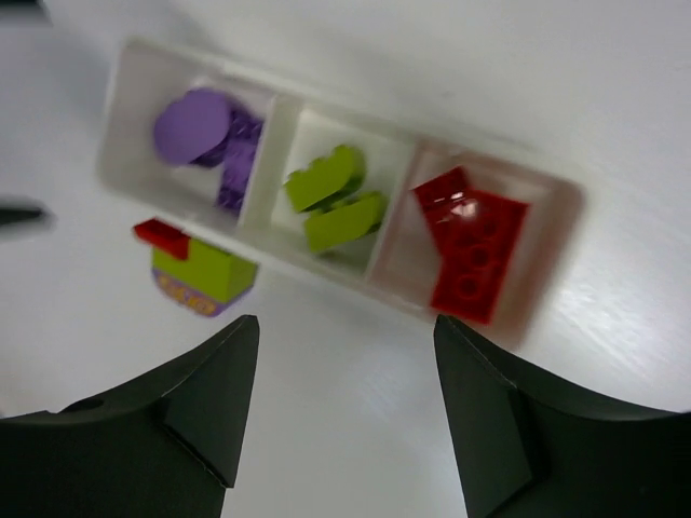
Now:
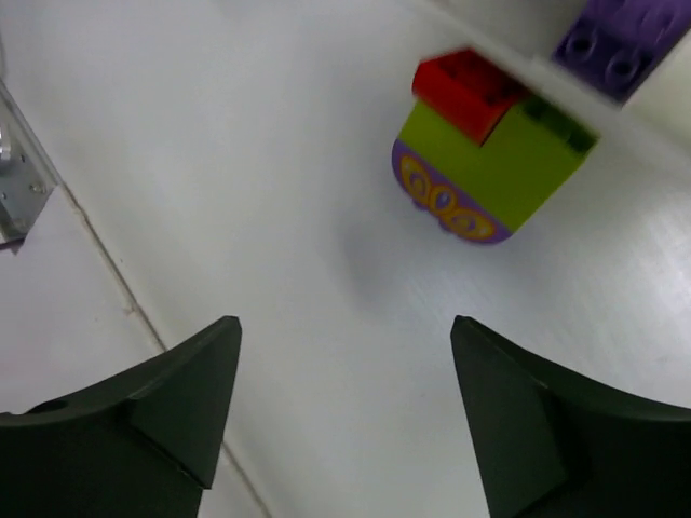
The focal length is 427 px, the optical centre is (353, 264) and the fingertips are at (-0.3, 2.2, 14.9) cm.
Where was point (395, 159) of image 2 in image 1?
[156, 278]
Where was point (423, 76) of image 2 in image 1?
[140, 232]
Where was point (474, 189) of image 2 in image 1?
[197, 285]
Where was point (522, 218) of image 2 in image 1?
[225, 296]
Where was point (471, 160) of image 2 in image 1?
[189, 269]
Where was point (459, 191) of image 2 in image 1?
[191, 288]
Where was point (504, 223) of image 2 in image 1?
[218, 301]
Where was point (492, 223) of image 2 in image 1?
[213, 303]
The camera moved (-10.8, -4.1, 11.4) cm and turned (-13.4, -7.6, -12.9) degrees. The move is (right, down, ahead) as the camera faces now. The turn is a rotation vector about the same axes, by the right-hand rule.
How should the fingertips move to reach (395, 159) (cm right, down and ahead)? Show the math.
In image 1: (156, 278)
Lens distortion: small
With the camera's turn undone = (156, 278) rotated by (13.4, 7.6, 12.9) degrees = (229, 142)
Parallax in x = 229 - 395 = -166 px
Pixels from centre = 229 - 353 = -124 px
Depth = (focal length · move right - pixels from centre · move ahead) / parallax = (427 · (-10.8) - (-124) · 11.4) / (-166) = (-4611.6 - (-1413.6)) / (-166) = -3198 / (-166) = 19.3 cm
Right of the camera = (x - centre x) · depth / focal length = (395 - 353) · 19.3 / 427 = 1.9 cm
Down from the camera = (y - centre y) · depth / focal length = (159 - 264) · 19.3 / 427 = -4.7 cm
From the fingertips = (right, down, depth) - fingertips = (1.9, -4.7, 19.3) - (-0.3, 2.2, 14.9) = (2.2, -6.9, 4.4) cm
Between the fingers? no
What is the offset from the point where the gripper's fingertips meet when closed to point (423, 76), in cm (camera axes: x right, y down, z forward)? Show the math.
In image 1: (140, 232)
Lens distortion: small
With the camera's turn undone = (140, 232) rotated by (13.4, 7.6, 12.9) degrees = (220, 92)
Parallax in x = 220 - 423 = -203 px
Pixels from centre = 220 - 353 = -133 px
Depth = (focal length · move right - pixels from centre · move ahead) / parallax = (427 · (-10.8) - (-133) · 11.4) / (-203) = (-4611.6 - (-1516.2)) / (-203) = -3095.4 / (-203) = 15.2 cm
Right of the camera = (x - centre x) · depth / focal length = (423 - 353) · 15.2 / 427 = 2.5 cm
Down from the camera = (y - centre y) · depth / focal length = (76 - 264) · 15.2 / 427 = -6.7 cm
From the fingertips = (right, down, depth) - fingertips = (2.5, -6.7, 15.2) - (-0.3, 2.2, 14.9) = (2.8, -8.9, 0.3) cm
Between the fingers? no
